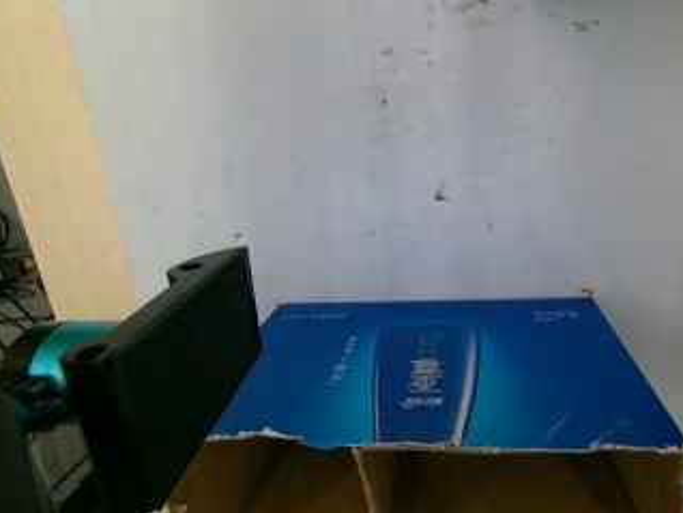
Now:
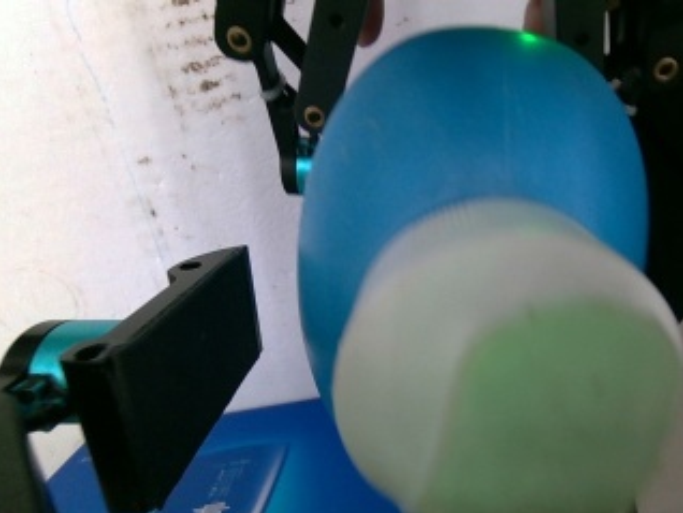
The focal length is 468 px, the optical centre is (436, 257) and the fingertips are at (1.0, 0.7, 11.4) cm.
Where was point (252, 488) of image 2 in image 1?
[458, 353]
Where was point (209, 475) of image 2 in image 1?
[412, 340]
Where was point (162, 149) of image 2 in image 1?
[406, 43]
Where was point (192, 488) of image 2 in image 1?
[399, 347]
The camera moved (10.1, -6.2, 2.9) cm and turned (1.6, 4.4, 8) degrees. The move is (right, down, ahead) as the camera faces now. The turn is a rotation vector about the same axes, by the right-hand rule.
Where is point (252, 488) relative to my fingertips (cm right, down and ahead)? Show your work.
Match in image 1: (458, 353)
Lens distortion: small
Without the rotation = (458, 353) rotated by (-1.6, -4.4, -8) degrees = (436, 365)
Shift in x = 436 − 252 = 184 px
Pixels from centre = 436 − 436 = 0 px
Depth = (focal length × move right − pixels from centre × move ahead) ÷ shift = (468 × 10.1 − 0 × 2.9) ÷ 184 = (4726.8 − 0) ÷ 184 = 4726.8 ÷ 184 = 25.7 cm
Right of the camera = (x − centre x) × depth ÷ focal length = (252 − 436) × 25.7 ÷ 468 = -10.1 cm
Down from the camera = (y − centre y) × depth ÷ focal length = (488 − 257) × 25.7 ÷ 468 = 12.7 cm
From the fingertips = (right, down, depth) − fingertips = (-10.1, 12.7, 25.7) − (1.0, 0.7, 11.4) = (-11.1, 12.0, 14.3) cm
Is that point where the fingertips would close? no
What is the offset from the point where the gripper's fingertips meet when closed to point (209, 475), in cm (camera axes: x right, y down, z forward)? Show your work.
Match in image 1: (412, 340)
Lens distortion: small
Without the rotation = (412, 340) rotated by (-1.6, -4.4, -8) degrees = (389, 359)
Shift in x = 389 − 209 = 180 px
Pixels from centre = 389 − 436 = -47 px
Depth = (focal length × move right − pixels from centre × move ahead) ÷ shift = (468 × 10.1 − (-47) × 2.9) ÷ 180 = (4726.8 − (-136.3)) ÷ 180 = 4863.1 ÷ 180 = 27.0 cm
Right of the camera ≈ -13.3 cm
Down from the camera ≈ 12.8 cm
From the fingertips = (right, down, depth) − fingertips = (-13.3, 12.8, 27.0) − (1.0, 0.7, 11.4) = (-14.3, 12.1, 15.6) cm
Is that point where the fingertips would close? no
